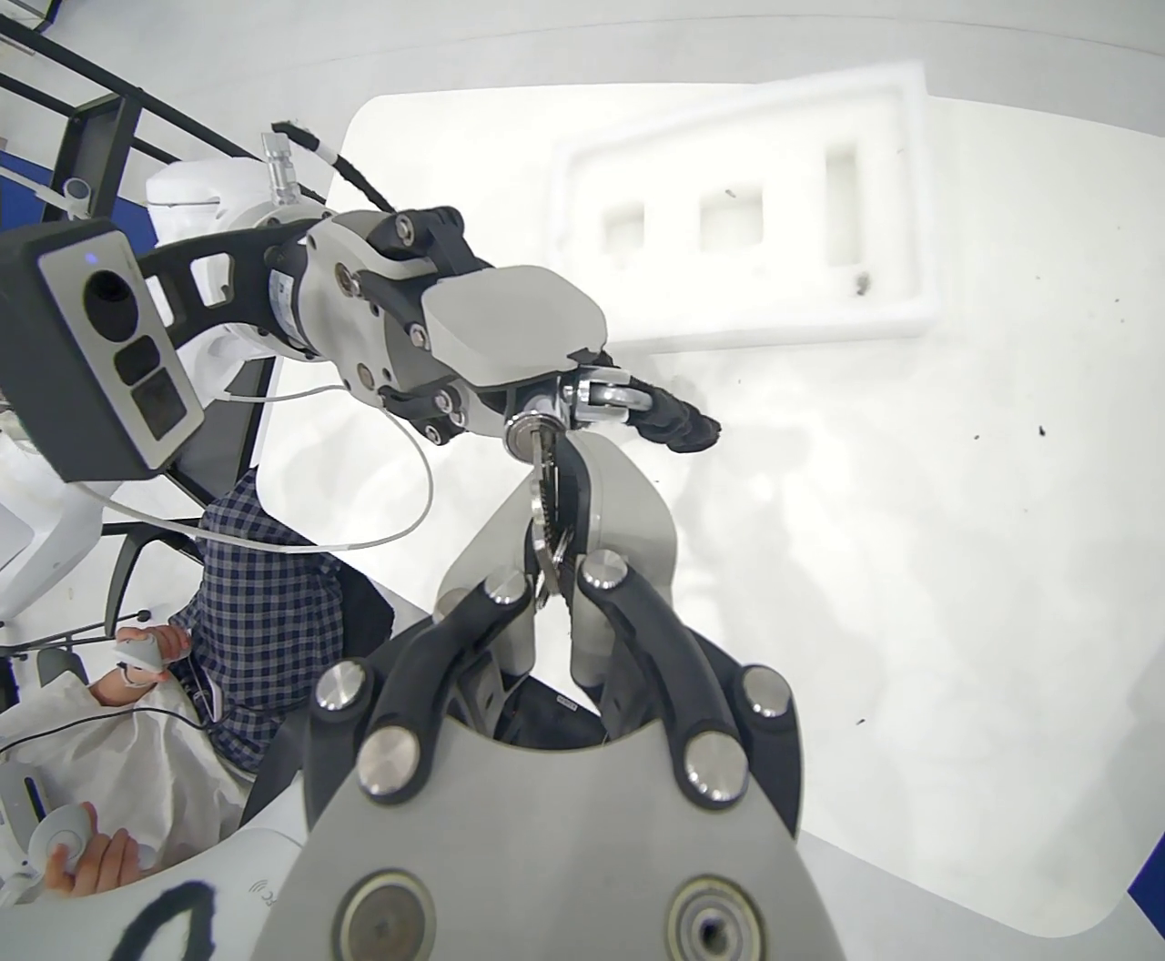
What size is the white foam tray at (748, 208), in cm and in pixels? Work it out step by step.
Physical size ~ 30.9 cm
Edges: (549, 225), (932, 198)
Size in pixels = sqrt((932 - 549)**2 + (225 - 198)**2) = 384 px
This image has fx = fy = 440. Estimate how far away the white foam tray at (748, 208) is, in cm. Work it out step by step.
Depth = focal length * physical size / size in pixels = 440 * 30.9 / 384 = 35.4 cm
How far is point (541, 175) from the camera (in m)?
0.451
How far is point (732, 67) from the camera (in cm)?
91.3
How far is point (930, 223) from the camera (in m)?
0.289
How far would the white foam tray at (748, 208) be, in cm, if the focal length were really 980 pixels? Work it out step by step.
Depth = focal length * physical size / size in pixels = 980 * 30.9 / 384 = 78.9 cm
